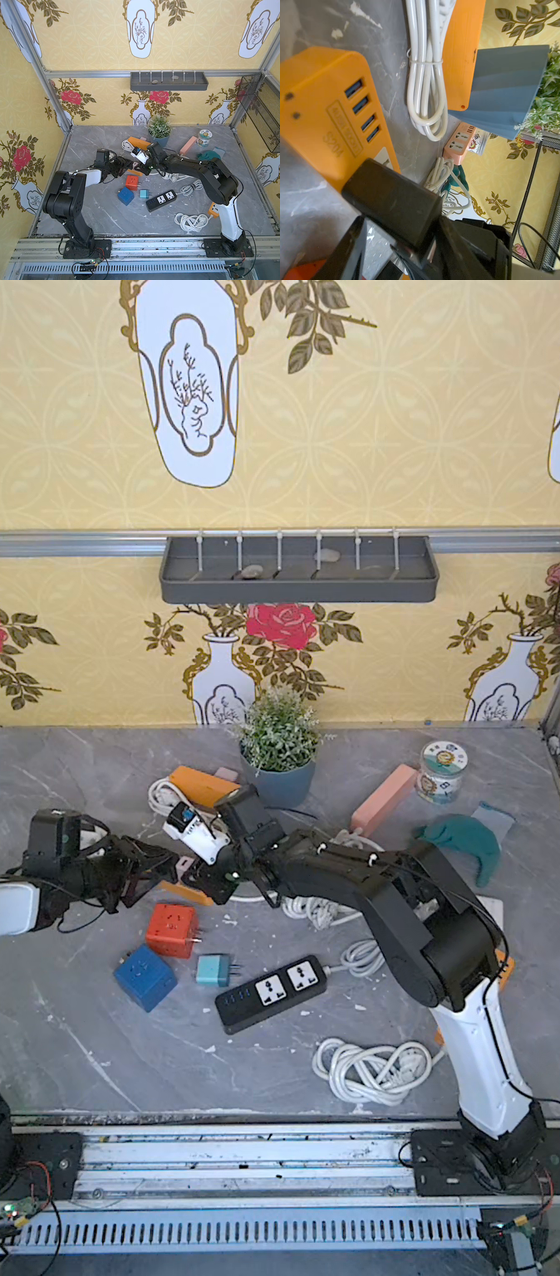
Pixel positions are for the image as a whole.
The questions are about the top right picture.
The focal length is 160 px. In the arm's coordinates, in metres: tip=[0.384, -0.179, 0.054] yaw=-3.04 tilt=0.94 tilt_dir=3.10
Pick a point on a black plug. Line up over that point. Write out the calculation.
Black plug: at (391, 201)
Going straight down, the gripper lands at: (398, 224)
Error right in the image ≈ -0.003 m
Error up in the image ≈ 0.022 m
Image right, in the arm's axes = (cos(yaw), sin(yaw)) = (cos(-3.04), sin(-3.04)) = (-0.995, -0.101)
Image up, in the arm's axes = (-sin(yaw), cos(yaw)) = (0.101, -0.995)
Move = error right × image right + error up × image up = -0.003 × (-0.995, -0.101) + 0.022 × (0.101, -0.995) = (0.005, -0.022) m
Goal = tip + move = (0.384, -0.179) + (0.005, -0.022) = (0.389, -0.201) m
Length of the move = √(0.005² + (-0.022)²) = 0.023 m
Lined up before the move (within 0.02 m)? 0.023 ≥ 0.02, so no
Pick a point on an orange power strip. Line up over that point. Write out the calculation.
Orange power strip: at (308, 109)
Going straight down, the gripper lands at: (398, 224)
Error right in the image ≈ -0.016 m
Error up in the image ≈ 0.069 m
Image right, in the arm's axes = (cos(yaw), sin(yaw)) = (cos(-3.04), sin(-3.04)) = (-0.995, -0.101)
Image up, in the arm's axes = (-sin(yaw), cos(yaw)) = (0.101, -0.995)
Move = error right × image right + error up × image up = -0.016 × (-0.995, -0.101) + 0.069 × (0.101, -0.995) = (0.023, -0.067) m
Goal = tip + move = (0.384, -0.179) + (0.023, -0.067) = (0.407, -0.246) m
Length of the move = √(0.023² + (-0.067)²) = 0.071 m
Lined up before the move (within 0.02 m)? 0.071 ≥ 0.02, so no
